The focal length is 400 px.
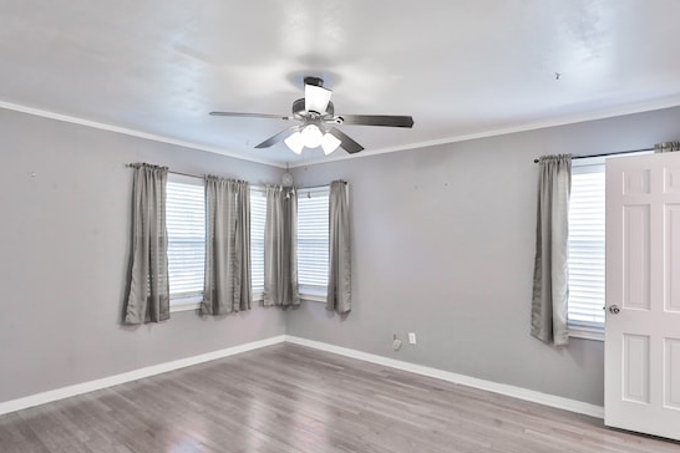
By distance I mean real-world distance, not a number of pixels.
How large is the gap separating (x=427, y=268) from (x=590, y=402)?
1932 mm

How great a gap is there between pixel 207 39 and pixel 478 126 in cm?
273

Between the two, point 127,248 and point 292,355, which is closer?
point 127,248

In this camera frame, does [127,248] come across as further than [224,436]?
Yes

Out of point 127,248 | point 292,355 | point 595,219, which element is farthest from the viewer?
point 292,355

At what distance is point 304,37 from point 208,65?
769 millimetres

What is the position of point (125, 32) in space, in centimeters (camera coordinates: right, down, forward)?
(-121, -109, 225)

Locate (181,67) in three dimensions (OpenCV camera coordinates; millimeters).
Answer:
(-1073, -1070, 2703)

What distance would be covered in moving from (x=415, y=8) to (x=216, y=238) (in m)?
3.65

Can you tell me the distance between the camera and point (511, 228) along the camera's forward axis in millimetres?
4005

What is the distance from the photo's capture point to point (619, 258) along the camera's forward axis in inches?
127

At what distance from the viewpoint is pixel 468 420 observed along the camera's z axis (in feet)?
11.0

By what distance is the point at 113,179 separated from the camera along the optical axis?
13.4ft

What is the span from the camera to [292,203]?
5854mm

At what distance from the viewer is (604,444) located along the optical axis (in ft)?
9.69

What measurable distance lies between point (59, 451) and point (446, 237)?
388 centimetres

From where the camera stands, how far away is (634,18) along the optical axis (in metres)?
2.11

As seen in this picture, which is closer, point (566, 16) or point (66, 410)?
point (566, 16)

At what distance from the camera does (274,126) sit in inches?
157

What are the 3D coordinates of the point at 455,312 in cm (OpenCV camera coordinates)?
(126, 95, 433)

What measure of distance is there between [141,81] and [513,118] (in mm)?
3190

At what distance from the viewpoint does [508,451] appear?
2.84m

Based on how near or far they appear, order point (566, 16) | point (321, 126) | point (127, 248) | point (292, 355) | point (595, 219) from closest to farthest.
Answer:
1. point (566, 16)
2. point (321, 126)
3. point (595, 219)
4. point (127, 248)
5. point (292, 355)
